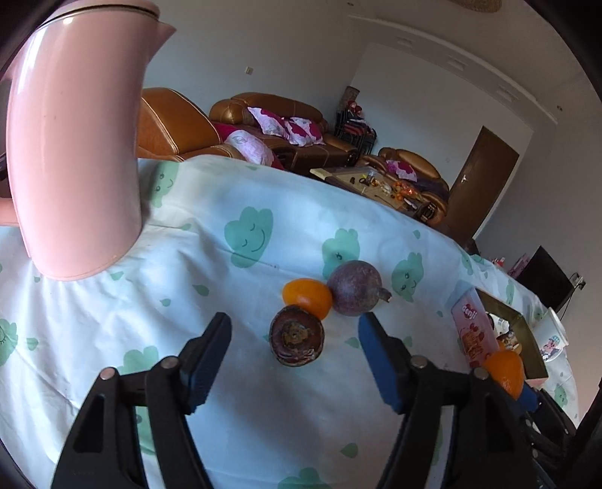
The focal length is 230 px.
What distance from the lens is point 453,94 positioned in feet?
8.53

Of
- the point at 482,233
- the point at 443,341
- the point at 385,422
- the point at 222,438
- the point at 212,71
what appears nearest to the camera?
the point at 222,438

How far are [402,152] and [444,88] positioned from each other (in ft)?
5.56

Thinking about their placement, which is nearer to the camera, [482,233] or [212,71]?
[212,71]

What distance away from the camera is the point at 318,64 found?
2611 mm

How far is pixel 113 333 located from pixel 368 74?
503.5 cm

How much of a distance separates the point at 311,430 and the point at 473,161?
473.6 cm

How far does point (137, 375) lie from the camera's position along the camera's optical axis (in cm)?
6.3

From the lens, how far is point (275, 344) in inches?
5.68

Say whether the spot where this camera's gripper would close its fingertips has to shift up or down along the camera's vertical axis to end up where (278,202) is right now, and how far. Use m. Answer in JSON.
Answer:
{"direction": "up", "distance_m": 0.090}

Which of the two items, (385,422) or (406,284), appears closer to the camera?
(385,422)

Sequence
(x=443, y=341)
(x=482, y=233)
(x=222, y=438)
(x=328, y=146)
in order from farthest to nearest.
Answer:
(x=482, y=233)
(x=328, y=146)
(x=443, y=341)
(x=222, y=438)

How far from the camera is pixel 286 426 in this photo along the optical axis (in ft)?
0.37

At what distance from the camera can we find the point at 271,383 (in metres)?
0.13

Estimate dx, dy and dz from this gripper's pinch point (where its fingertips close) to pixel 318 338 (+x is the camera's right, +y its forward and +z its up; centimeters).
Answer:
(1.6, 1.4, -1.9)

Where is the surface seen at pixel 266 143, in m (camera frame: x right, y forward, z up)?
(-0.230, 1.764, 0.960)

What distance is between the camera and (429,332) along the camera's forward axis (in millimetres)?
216

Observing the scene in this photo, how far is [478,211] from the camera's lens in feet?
10.79

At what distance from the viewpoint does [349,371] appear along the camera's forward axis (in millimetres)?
159

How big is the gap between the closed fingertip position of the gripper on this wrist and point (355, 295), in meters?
0.07

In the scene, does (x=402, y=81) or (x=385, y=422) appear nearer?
(x=385, y=422)

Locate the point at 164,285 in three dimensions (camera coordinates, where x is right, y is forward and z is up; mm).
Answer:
(-99, 155, -21)

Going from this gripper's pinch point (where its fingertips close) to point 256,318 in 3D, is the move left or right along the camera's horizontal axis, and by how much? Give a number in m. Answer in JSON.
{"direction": "left", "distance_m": 0.028}

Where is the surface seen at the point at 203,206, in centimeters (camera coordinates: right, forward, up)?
(-8.9, 21.1, 5.0)

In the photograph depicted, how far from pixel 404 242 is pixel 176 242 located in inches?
9.61

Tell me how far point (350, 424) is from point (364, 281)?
0.11 meters

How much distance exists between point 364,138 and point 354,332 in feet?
13.52
